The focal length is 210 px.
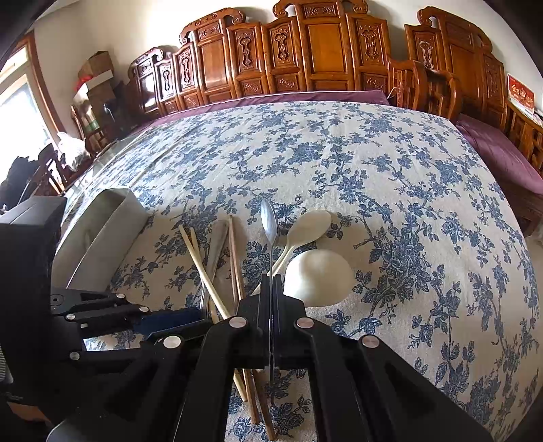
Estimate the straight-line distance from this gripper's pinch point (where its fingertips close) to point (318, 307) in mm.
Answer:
51

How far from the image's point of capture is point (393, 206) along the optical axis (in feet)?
0.666

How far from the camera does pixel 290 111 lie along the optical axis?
44.1 cm

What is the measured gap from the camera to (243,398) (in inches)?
4.49

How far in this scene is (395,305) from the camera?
5.48 inches

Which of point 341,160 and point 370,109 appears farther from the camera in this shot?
point 370,109

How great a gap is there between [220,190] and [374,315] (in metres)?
0.238

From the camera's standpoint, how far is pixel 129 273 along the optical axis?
21.5 cm

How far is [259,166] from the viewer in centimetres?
29.8

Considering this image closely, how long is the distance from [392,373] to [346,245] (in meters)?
0.144

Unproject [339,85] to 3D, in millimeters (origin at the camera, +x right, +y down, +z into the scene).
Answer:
(365, -764, 877)

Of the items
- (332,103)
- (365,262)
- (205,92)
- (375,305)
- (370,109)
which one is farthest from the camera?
(205,92)

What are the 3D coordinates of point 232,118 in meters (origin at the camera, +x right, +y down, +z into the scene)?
(-0.099, -0.288, 0.483)

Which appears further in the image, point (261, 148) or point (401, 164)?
point (261, 148)

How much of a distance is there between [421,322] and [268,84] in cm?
127.5

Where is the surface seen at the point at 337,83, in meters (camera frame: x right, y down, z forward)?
(0.355, -0.775, 0.869)

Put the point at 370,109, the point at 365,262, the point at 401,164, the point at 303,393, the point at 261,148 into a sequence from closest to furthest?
the point at 303,393 < the point at 365,262 < the point at 401,164 < the point at 261,148 < the point at 370,109

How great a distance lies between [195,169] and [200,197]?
0.286 ft

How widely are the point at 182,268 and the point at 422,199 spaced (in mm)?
286

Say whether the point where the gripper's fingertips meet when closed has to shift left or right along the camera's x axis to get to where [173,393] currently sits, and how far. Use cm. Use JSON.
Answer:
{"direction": "left", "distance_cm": 3.2}

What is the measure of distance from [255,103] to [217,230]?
0.931m

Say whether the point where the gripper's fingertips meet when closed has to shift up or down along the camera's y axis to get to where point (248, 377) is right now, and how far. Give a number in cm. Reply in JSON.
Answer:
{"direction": "down", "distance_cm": 7.2}

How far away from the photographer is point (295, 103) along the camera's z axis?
18.86 inches

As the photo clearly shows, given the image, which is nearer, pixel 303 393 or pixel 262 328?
pixel 262 328

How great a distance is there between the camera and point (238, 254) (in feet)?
0.671

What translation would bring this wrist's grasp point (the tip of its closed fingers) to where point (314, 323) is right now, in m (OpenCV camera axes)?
(0.017, 0.002, -0.050)

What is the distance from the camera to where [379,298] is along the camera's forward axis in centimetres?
14.7
